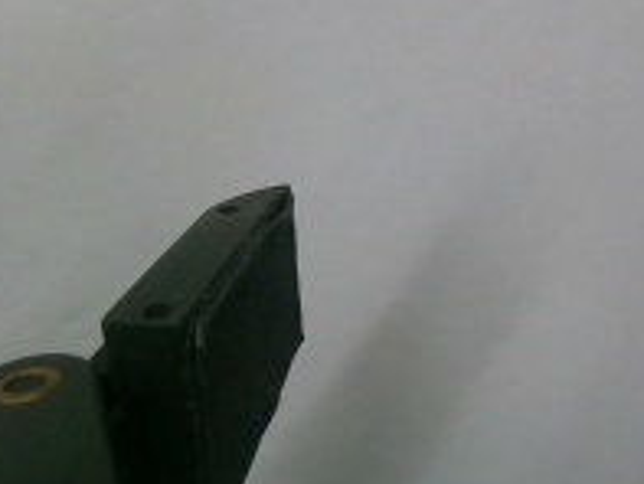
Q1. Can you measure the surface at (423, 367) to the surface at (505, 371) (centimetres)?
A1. 1.8 cm

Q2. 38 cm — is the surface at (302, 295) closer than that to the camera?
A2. yes

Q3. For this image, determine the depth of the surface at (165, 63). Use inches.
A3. 7.0 in

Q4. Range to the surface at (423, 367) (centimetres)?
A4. 15.0 cm

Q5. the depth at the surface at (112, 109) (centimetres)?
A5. 17.3 cm

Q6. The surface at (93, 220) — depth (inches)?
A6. 6.4 in

